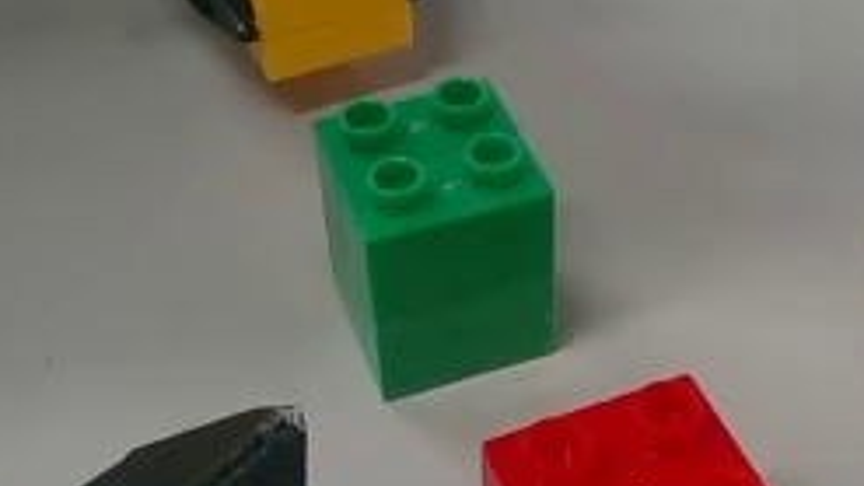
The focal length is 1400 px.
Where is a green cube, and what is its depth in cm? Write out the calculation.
Location: (438, 194)
Opposite edges: (411, 99), (478, 371)
Size in the image = √((478 - 411)² + (371 - 99)²) = 280 px
Real size ≈ 4.6 cm
Depth = focal length × real size / size in the image = 1400 × 4.6 / 280 = 23.0 cm
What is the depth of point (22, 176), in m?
0.271
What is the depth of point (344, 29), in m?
0.273
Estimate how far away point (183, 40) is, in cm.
30.4
